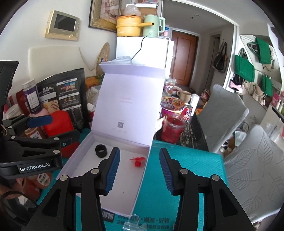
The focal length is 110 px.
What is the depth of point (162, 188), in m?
0.27
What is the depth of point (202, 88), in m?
2.65
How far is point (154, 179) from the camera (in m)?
0.30
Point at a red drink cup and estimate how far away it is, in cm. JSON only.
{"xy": [173, 128], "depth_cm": 37.4}
